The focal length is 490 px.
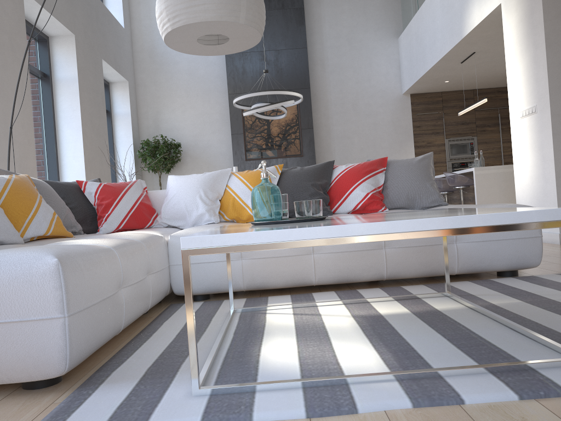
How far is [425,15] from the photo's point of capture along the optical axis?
24.6 ft

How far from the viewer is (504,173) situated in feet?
20.1

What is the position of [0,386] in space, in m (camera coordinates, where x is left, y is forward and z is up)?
(0.91, 1.57, -0.57)

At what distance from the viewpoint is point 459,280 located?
2876 millimetres

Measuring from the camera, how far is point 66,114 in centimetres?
639

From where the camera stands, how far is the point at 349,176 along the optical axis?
347 centimetres

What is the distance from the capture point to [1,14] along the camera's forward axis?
15.2 ft

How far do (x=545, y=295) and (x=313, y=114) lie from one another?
23.9ft

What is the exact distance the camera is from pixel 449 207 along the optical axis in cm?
328

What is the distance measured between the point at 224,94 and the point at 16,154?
497 cm

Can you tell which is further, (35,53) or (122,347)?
(35,53)

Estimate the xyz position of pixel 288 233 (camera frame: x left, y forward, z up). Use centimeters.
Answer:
(-2, 132, -6)

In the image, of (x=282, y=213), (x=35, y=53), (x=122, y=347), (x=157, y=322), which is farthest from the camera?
(x=35, y=53)

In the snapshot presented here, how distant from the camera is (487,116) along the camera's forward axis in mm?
9186

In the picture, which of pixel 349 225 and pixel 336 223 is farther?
pixel 336 223

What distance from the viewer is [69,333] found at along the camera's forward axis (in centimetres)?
144

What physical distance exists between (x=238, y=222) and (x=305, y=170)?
0.62m

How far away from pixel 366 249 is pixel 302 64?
264 inches

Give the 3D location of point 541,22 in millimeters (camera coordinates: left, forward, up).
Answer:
(-2368, 4416, 1706)

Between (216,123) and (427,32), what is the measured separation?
3.99 m

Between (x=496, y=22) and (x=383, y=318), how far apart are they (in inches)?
196

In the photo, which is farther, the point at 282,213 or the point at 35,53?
the point at 35,53

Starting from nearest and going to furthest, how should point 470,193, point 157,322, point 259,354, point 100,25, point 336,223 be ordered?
point 336,223 < point 259,354 < point 157,322 < point 470,193 < point 100,25
